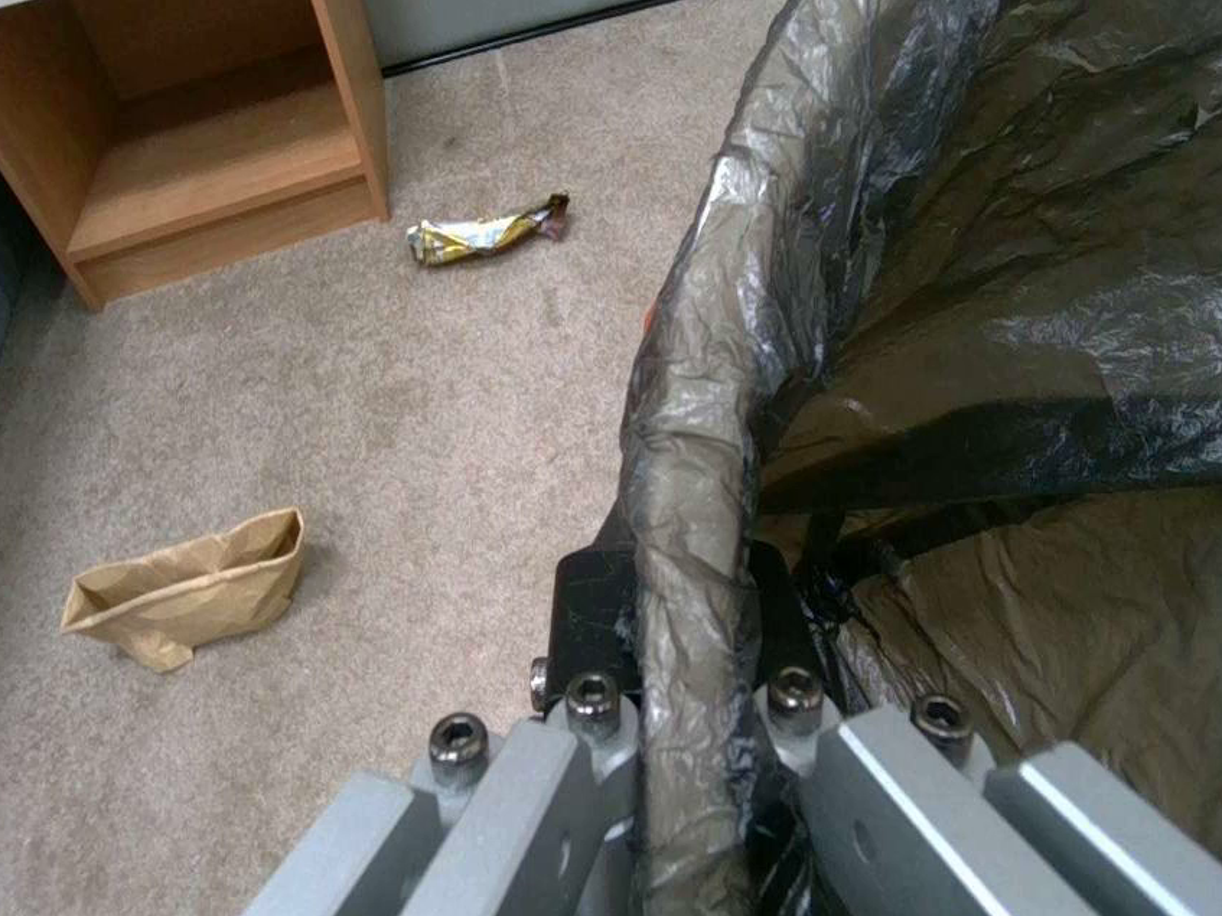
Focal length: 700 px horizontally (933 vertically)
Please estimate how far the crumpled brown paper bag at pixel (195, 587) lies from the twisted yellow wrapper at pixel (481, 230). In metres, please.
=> 0.474 metres
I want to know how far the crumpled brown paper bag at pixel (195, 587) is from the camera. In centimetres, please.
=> 63.6 centimetres
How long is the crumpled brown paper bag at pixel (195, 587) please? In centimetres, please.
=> 20.4 centimetres
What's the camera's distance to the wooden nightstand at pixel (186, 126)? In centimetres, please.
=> 104.7 centimetres
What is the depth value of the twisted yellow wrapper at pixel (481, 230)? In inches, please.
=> 36.1 inches
